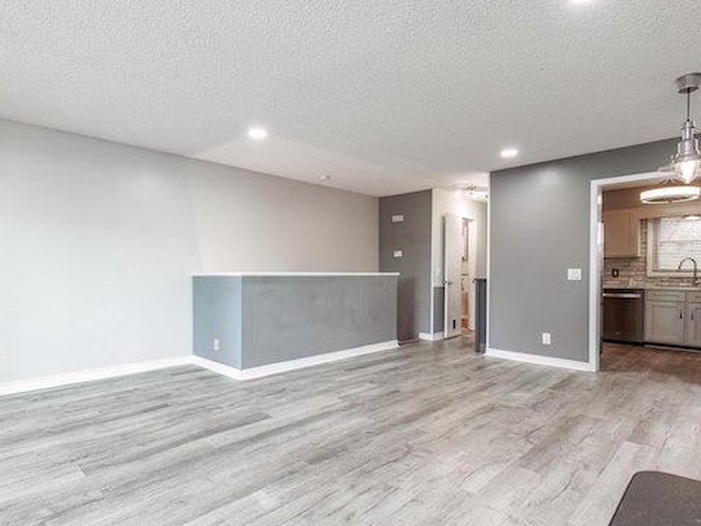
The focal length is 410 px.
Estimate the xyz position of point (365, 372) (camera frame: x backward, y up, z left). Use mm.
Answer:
(-4593, -1241, -155)

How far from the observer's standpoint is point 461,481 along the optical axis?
2246 mm

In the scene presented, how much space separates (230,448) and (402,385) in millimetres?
2026

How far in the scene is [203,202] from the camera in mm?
5081

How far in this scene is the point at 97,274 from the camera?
4131 millimetres

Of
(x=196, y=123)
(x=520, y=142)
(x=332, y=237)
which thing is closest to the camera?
(x=196, y=123)

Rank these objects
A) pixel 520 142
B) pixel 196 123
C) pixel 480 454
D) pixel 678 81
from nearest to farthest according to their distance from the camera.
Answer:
pixel 480 454 → pixel 678 81 → pixel 196 123 → pixel 520 142

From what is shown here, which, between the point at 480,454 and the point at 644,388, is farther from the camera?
the point at 644,388

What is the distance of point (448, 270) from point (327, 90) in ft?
15.0

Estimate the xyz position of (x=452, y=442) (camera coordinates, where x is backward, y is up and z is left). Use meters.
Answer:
(-2.75, -1.21, -0.67)

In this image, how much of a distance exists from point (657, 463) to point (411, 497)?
5.22 ft

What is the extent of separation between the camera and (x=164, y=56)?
2.64m

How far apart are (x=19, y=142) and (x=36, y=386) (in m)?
2.32

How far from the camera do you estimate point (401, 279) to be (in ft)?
23.9

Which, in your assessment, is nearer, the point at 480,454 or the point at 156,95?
the point at 480,454

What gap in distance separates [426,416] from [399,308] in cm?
402

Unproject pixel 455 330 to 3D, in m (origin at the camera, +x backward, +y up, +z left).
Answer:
(-7.42, -1.23, -1.85)

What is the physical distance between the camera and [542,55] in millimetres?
2757

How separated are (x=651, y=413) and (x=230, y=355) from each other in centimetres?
386

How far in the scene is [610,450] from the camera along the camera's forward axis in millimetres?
2707

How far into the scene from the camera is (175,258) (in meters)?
4.78

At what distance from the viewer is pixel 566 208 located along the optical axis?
5.16 m

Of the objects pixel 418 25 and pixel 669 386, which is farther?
pixel 669 386
